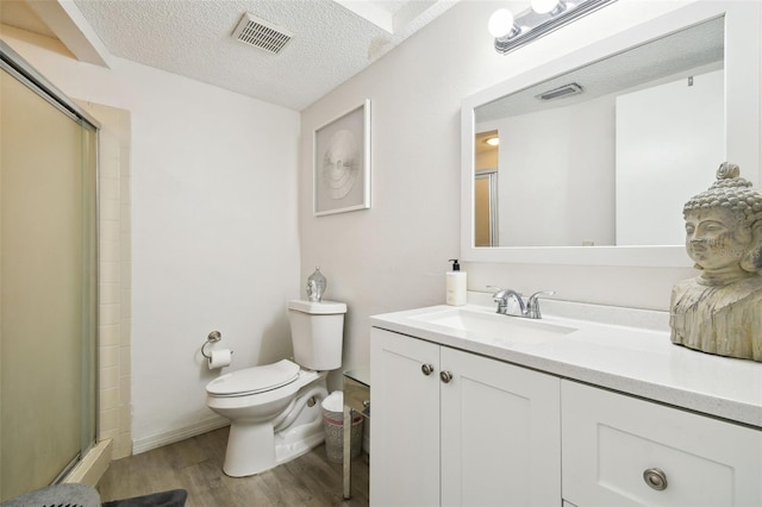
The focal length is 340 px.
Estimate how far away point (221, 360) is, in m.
2.07
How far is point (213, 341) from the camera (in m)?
2.13
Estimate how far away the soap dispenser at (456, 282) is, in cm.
140.6
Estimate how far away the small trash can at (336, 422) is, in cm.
183.8
